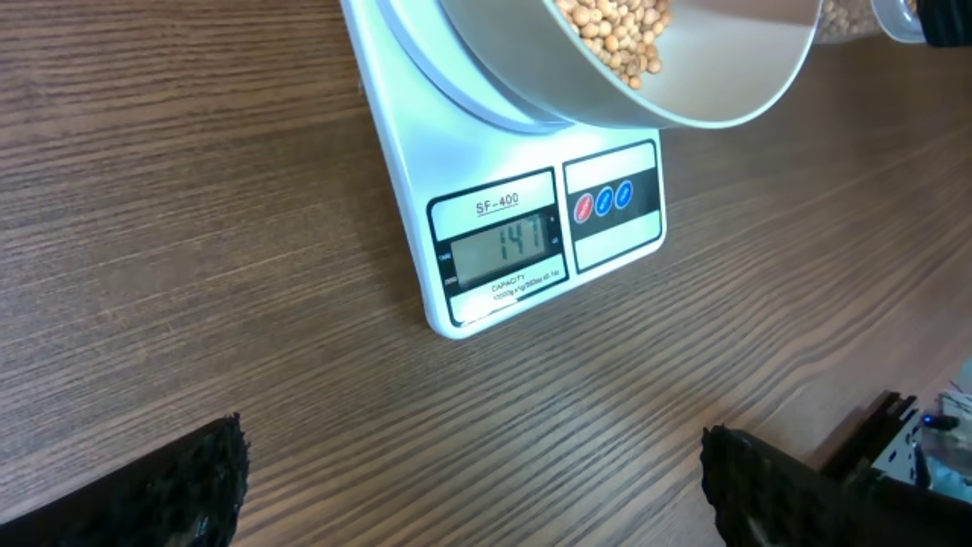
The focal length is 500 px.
Prompt: What forward advance puts the fingertips level with the scale display at pixel (x=504, y=245), in m? No need to be exact. Just the number.
Response: 0.13

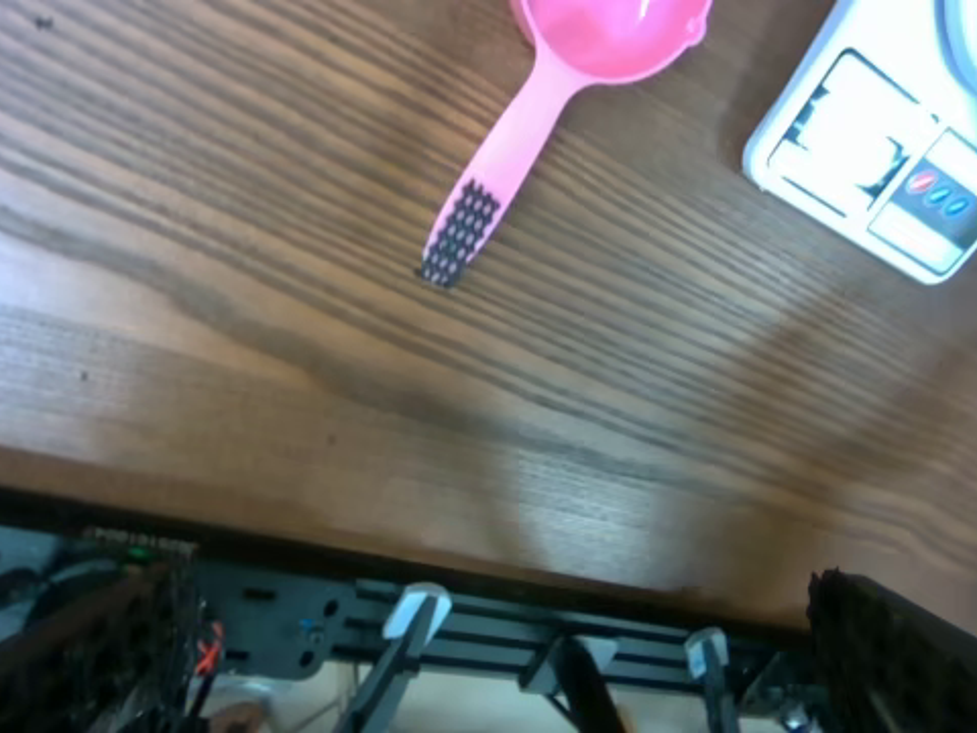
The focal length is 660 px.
Prompt: What forward advance puts the fingertips level with the pink plastic scoop, in m? No need to be exact. Just the number.
Response: 0.21

